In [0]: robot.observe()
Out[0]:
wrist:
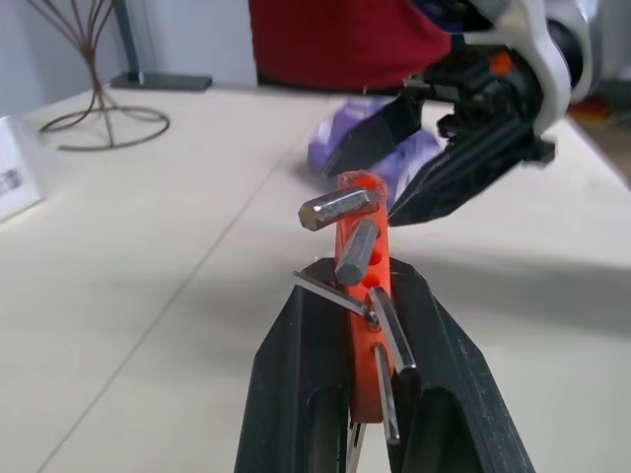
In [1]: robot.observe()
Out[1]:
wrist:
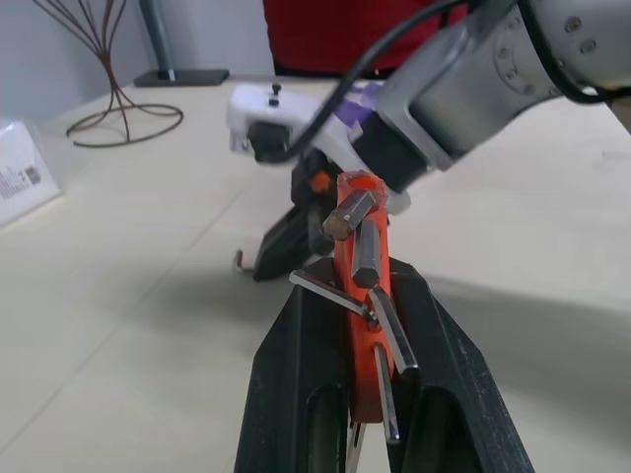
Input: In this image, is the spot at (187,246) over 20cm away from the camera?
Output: yes
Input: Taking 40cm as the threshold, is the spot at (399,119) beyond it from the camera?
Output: no
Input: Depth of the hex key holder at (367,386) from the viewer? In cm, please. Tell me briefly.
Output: Depth: 6.4cm.
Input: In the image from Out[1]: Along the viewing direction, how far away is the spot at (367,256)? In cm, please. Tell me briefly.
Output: About 6.7cm.
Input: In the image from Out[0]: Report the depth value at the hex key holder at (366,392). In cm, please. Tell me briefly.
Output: I'd estimate 6.5cm.
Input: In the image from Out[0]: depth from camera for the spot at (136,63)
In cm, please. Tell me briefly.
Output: Around 89.1cm.
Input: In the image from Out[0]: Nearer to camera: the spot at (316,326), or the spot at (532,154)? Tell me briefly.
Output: Should be the spot at (316,326).
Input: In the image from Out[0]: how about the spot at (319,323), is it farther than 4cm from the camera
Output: yes
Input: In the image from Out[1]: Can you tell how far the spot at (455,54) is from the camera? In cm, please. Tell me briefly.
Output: 18.3cm.
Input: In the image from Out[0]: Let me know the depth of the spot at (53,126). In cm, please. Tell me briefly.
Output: Looks like 49.6cm.
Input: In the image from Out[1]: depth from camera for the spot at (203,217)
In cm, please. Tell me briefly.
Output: The depth is 33.9cm.
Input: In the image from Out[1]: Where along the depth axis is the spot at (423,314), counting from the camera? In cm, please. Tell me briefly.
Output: It's about 7.1cm away.
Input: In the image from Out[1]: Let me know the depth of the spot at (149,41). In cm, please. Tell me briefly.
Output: About 90.9cm from the camera.
